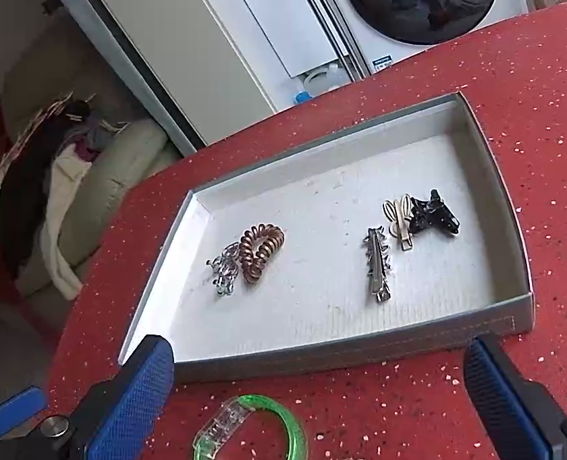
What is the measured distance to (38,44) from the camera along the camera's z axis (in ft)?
4.638

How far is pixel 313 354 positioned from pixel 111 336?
264 millimetres

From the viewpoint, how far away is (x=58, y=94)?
136.5cm

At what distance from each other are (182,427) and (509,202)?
260mm

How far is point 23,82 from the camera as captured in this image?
1.466 meters

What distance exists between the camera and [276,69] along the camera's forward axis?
51.01 inches

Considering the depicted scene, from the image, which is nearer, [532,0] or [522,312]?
[522,312]

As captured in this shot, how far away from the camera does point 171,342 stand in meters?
0.331

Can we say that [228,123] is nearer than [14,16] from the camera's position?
Yes

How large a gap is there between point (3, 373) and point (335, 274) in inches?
87.04

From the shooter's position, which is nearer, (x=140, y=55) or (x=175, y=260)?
(x=175, y=260)

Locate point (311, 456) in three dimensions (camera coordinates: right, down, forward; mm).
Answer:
(14, 126, 206)

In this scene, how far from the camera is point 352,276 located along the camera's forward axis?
0.279 metres

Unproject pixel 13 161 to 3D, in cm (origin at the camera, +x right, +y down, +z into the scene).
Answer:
(-87.8, -21.8, 112.3)

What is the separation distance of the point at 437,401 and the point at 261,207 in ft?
0.837

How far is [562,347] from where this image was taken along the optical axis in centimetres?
17.1

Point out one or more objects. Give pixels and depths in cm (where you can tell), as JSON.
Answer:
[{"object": "green bangle", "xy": [291, 434]}, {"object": "grey tray", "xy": [520, 309], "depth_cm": 17.3}]

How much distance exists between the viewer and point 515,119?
30.2 centimetres
